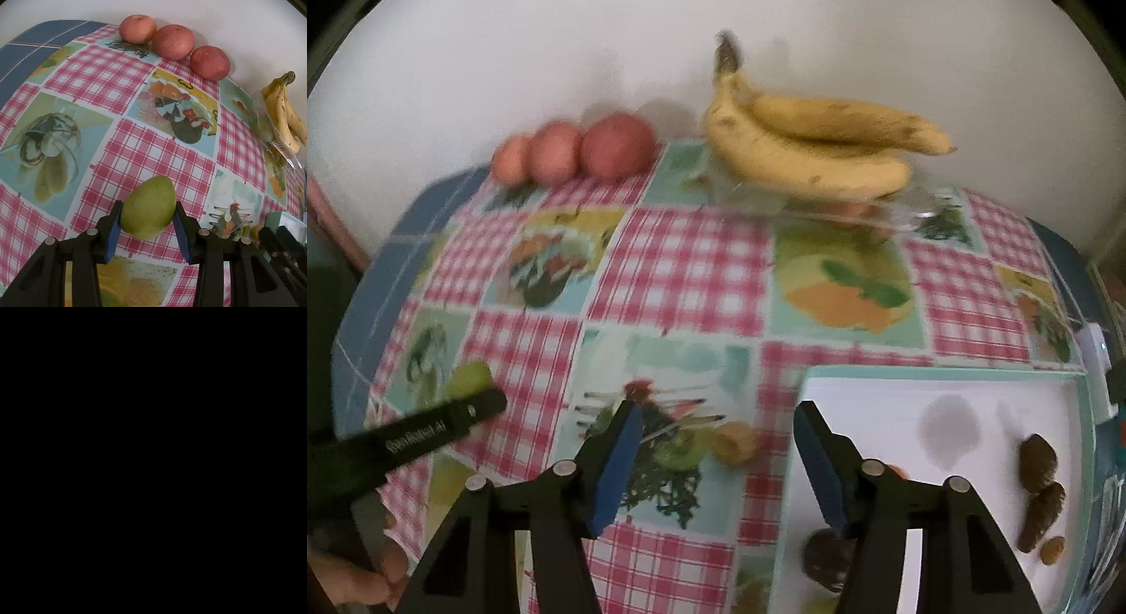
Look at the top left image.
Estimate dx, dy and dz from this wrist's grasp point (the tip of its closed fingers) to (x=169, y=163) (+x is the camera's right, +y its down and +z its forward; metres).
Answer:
(0.023, -0.035, 0.024)

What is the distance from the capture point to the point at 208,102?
8.25 inches

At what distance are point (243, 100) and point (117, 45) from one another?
0.939ft

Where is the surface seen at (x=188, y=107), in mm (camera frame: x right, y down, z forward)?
(48, -63, 187)

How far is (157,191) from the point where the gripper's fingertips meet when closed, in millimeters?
38

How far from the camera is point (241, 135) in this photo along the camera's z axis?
0.209 metres

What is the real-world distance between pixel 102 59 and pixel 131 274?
274 mm

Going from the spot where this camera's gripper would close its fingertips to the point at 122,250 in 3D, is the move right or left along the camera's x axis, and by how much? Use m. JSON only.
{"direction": "left", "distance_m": 0.020}

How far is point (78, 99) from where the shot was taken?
14.4cm

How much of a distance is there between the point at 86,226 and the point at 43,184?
5.7 centimetres

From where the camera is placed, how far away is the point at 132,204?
92mm

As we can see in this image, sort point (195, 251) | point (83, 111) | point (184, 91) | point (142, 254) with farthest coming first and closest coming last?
point (184, 91)
point (83, 111)
point (142, 254)
point (195, 251)

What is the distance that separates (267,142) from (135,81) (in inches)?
10.87

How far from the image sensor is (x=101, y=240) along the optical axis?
64 mm

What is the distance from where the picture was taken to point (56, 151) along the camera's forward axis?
0.390ft

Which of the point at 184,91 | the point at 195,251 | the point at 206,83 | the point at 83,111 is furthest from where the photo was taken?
the point at 206,83

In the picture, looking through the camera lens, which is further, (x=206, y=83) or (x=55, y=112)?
(x=206, y=83)

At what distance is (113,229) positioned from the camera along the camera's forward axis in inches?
3.00

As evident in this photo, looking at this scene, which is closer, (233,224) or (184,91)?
(233,224)

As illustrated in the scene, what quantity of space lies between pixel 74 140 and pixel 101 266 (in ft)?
0.406

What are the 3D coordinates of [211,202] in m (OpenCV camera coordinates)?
(0.068, 0.055, 0.152)

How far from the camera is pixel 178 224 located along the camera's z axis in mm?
88

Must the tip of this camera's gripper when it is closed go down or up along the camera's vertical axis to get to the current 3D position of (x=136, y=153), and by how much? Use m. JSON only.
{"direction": "up", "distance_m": 0.046}

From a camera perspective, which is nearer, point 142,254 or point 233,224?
point 142,254

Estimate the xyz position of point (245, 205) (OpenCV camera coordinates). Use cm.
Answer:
(13.1, 7.1, 16.7)

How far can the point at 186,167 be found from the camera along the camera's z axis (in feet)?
0.508

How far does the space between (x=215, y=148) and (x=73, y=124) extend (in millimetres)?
170
